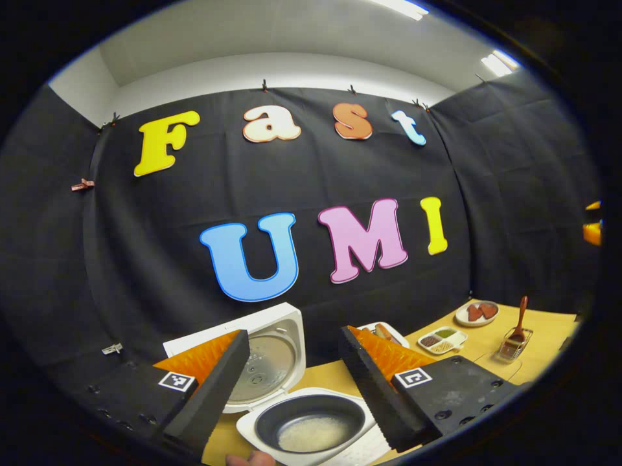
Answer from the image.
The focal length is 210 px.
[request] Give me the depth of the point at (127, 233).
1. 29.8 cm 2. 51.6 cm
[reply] 2
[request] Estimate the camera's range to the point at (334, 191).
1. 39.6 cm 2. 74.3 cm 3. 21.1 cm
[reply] 2
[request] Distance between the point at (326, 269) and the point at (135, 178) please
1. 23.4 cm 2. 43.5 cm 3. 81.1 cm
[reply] 3
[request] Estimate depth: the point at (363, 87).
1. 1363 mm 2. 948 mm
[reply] 2
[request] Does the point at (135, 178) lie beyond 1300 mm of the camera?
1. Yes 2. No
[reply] 2
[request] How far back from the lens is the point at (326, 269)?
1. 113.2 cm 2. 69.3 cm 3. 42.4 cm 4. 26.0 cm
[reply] 2
